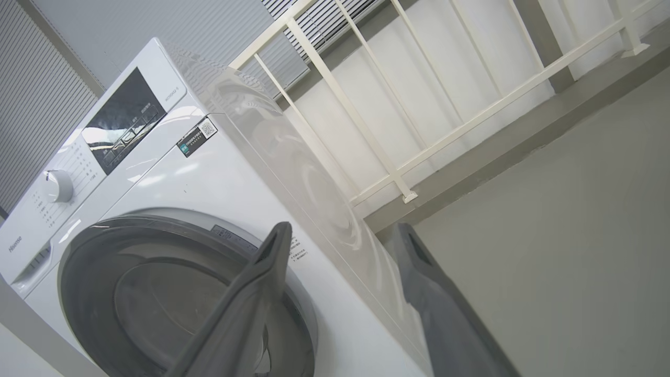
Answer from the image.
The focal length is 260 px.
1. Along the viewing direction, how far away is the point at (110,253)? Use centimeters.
approx. 37.3 cm
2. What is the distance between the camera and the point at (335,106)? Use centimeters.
approx. 112.2 cm
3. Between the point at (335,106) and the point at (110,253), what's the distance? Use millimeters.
approx. 937 mm
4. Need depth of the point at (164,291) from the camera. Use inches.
approx. 17.9 in
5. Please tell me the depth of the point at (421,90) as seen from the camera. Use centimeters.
approx. 109.1 cm
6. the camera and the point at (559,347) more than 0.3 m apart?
yes
